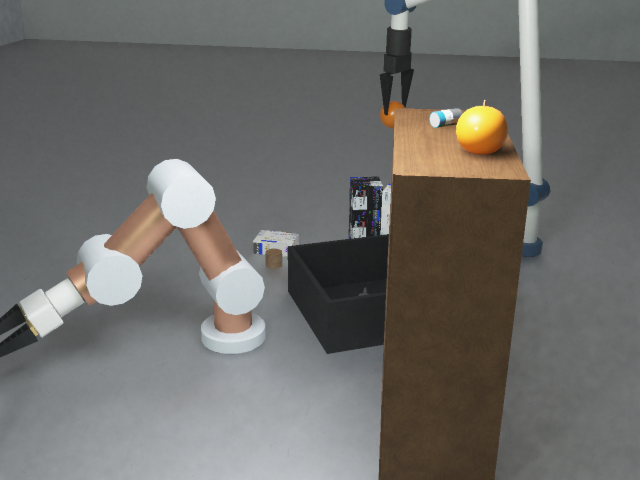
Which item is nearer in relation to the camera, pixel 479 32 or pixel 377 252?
pixel 377 252

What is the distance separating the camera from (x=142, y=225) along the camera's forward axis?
1.467 metres

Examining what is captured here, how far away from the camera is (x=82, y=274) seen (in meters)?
1.471

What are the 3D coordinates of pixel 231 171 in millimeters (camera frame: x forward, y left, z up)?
(2727, 312, 241)

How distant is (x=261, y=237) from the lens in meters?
2.085

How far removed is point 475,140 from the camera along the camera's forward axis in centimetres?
109.6

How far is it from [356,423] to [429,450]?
216 mm

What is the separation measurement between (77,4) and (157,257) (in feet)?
12.431

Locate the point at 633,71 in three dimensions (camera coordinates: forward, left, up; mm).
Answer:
(4486, -1817, 977)

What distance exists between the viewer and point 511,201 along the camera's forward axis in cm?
103.8

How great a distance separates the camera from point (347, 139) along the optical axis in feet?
10.225

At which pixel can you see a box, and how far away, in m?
(365, 207), 2.031 m

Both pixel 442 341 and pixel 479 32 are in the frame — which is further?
pixel 479 32

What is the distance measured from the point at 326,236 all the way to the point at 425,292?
1102mm

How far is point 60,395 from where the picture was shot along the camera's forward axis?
147.1 cm

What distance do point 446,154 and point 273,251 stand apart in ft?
3.077

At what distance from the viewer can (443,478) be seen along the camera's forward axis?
122.9 centimetres

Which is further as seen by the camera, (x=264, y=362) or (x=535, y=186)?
(x=535, y=186)
